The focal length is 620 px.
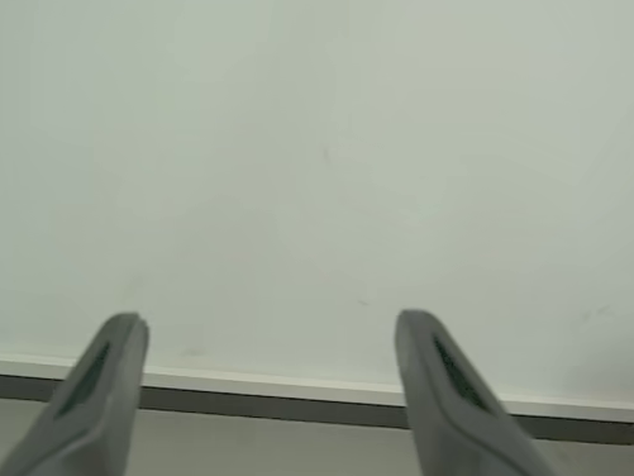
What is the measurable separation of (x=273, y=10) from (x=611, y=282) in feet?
1.692

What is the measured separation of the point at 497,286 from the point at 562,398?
8.48 inches

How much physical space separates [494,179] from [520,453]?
2.155 ft

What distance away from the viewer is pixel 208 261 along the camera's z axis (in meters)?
0.713

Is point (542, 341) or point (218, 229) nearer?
point (218, 229)

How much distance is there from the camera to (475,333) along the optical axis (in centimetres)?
79.2

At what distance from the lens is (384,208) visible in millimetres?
706

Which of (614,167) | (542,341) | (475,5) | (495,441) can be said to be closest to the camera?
(495,441)

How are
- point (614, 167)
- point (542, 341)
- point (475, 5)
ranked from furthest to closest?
point (542, 341) → point (614, 167) → point (475, 5)

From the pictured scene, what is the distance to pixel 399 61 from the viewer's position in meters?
0.639

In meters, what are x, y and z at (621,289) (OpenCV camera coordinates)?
(0.373, 0.064, 0.785)

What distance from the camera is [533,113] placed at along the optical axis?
678mm

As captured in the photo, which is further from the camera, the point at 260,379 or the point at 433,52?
the point at 260,379

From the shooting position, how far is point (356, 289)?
748 mm

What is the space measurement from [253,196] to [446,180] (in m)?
0.212

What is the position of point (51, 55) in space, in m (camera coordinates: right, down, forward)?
(-0.262, -0.182, 0.598)

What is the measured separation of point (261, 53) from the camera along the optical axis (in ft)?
2.038

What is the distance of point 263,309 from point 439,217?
23.3 cm

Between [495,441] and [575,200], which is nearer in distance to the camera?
[495,441]

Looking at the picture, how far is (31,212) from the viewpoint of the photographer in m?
0.664

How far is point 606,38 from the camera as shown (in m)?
0.651

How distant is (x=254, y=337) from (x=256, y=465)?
15.8cm

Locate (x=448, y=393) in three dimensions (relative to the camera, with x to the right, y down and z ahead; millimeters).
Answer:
(19, 22, 88)
